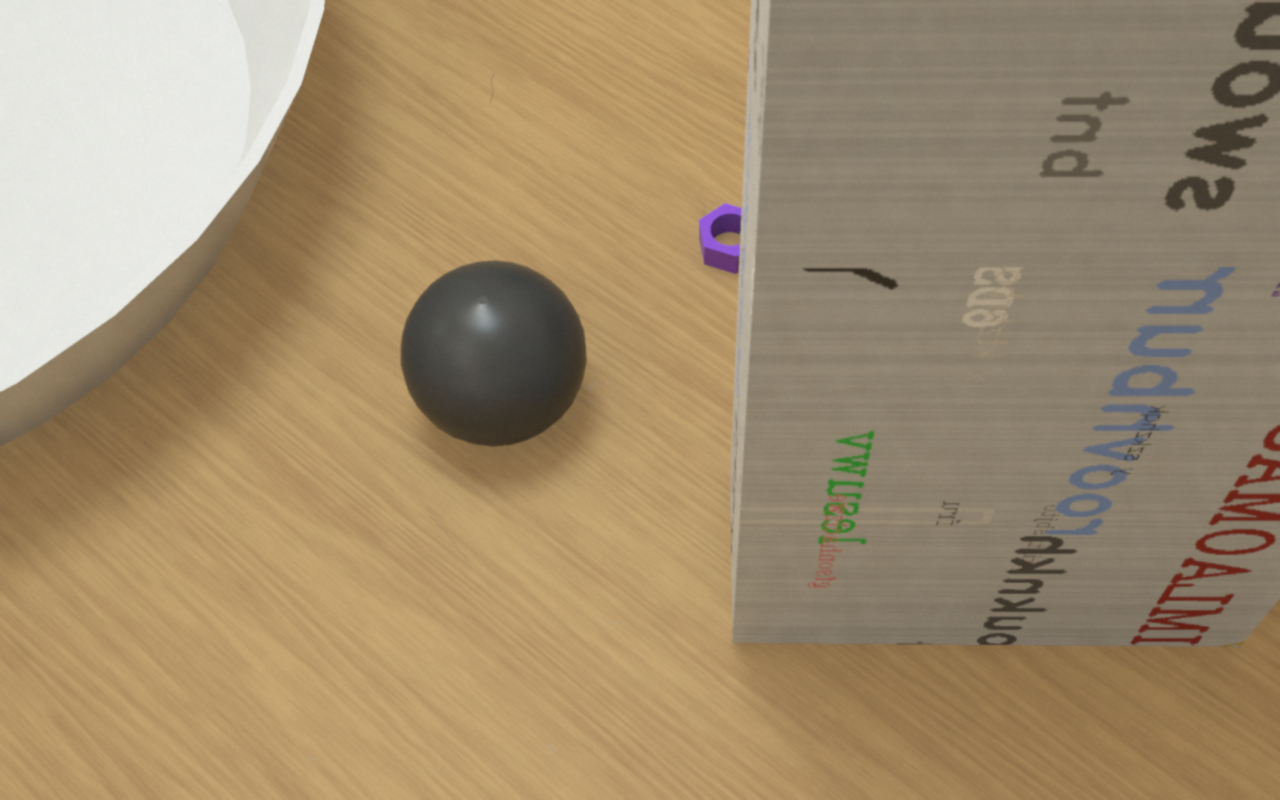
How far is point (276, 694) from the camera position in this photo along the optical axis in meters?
0.283

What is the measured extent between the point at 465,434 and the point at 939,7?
165mm

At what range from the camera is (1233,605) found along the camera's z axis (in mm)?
265

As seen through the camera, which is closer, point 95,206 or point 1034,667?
point 1034,667

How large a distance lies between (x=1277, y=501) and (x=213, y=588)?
19.4 cm

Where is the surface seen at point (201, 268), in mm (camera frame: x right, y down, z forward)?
(-93, -28, 317)

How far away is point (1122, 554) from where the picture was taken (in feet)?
0.813

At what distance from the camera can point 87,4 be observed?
1.225 feet

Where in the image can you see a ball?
[493, 353]

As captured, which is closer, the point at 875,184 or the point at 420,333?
the point at 875,184

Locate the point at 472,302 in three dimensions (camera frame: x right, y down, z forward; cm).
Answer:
(-3.2, -1.8, 28.3)

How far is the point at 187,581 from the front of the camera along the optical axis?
0.295 meters

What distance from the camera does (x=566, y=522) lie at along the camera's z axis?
11.79 inches

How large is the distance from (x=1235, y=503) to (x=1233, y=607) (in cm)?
4.2

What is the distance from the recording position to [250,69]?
359 millimetres

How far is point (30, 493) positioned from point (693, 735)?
144 millimetres

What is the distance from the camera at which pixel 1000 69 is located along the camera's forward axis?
0.152 metres

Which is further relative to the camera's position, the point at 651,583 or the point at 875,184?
the point at 651,583
